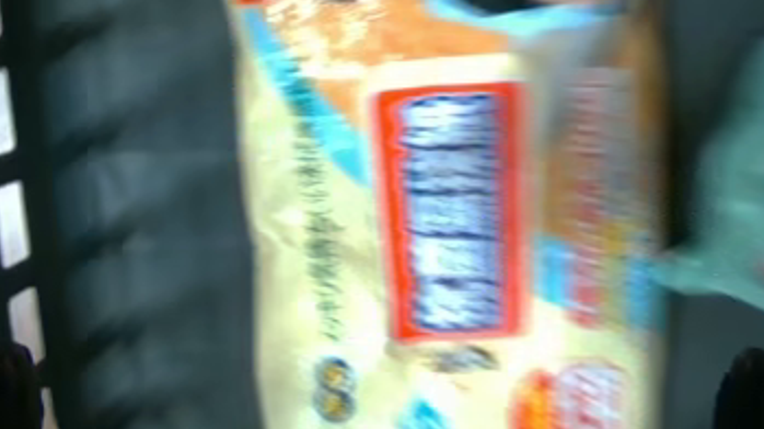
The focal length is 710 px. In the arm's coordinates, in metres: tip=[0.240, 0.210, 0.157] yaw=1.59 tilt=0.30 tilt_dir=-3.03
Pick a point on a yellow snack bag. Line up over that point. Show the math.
Yellow snack bag: at (443, 14)
Going straight down, the gripper lands at: (381, 191)
Gap right in the picture ≈ 0.016 m
Gap up in the picture ≈ 0.051 m
Picture right, in the arm's axes = (cos(yaw), sin(yaw)) = (cos(1.59), sin(1.59)) = (-0.019, 1.000)
Picture up, in the arm's axes = (-sin(yaw), cos(yaw)) = (-1.000, -0.019)
Move = gap right · picture right + gap up · picture up = 0.016 · (-0.019, 1.000) + 0.051 · (-1.000, -0.019) = (-0.051, 0.015) m
New position = tip + move = (0.240, 0.210) + (-0.051, 0.015) = (0.189, 0.225) m
Distance to move = √((-0.051)² + 0.015²) = 0.053 m
Lined up before the move (within 0.02 m)? 0.053 ≥ 0.02, so no
